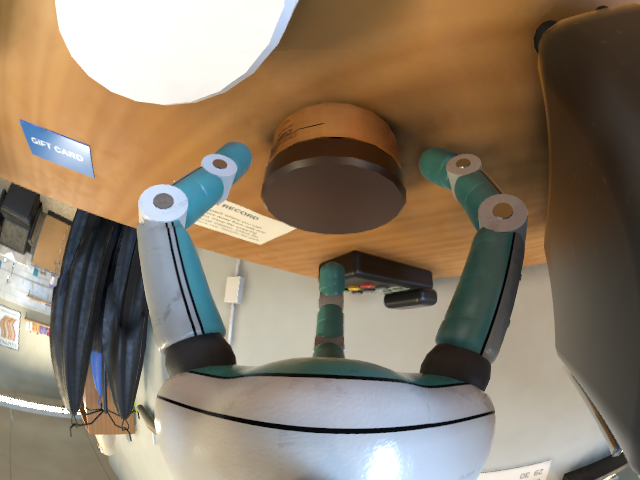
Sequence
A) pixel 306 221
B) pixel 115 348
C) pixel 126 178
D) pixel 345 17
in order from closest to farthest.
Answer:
1. pixel 345 17
2. pixel 306 221
3. pixel 126 178
4. pixel 115 348

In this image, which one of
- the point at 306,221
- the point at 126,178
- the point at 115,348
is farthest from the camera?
the point at 115,348

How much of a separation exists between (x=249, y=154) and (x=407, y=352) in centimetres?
46.5

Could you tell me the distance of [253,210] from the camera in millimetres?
213

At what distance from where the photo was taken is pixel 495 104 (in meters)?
0.087

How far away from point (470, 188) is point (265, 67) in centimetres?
9.7

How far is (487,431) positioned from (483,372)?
0.015 m

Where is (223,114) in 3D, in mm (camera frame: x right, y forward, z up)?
(-51, 110, 67)

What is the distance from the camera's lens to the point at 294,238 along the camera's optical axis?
0.272 meters

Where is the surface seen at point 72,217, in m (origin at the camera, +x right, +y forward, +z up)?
(-3.534, 2.157, 0.321)

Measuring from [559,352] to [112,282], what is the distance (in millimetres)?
1120

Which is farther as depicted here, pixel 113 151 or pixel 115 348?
pixel 115 348

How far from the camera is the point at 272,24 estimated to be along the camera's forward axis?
1.54 inches

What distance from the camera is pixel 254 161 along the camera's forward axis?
148 millimetres

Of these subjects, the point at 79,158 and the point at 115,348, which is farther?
the point at 115,348

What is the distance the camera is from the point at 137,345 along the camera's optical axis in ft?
2.178

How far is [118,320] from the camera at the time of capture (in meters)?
0.631

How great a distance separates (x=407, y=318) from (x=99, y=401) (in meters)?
1.412

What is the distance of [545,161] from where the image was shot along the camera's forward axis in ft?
0.366

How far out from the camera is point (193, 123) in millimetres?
114

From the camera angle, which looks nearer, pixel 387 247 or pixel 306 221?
pixel 306 221

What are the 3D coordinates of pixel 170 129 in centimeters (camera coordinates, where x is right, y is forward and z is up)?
(-9.0, 11.6, 6.6)

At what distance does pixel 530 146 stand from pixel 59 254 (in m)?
4.304
